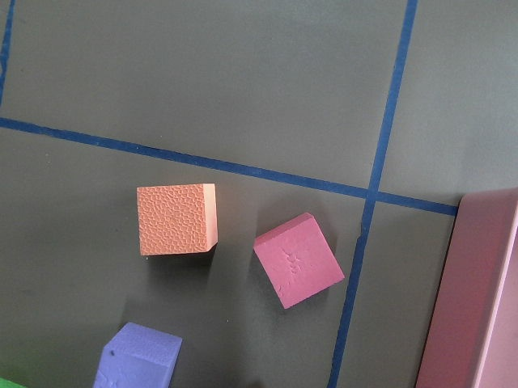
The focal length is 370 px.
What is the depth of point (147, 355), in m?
0.34
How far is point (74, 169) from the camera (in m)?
0.39
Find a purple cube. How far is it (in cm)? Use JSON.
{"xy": [139, 357], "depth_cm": 33.3}
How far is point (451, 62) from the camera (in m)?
0.38
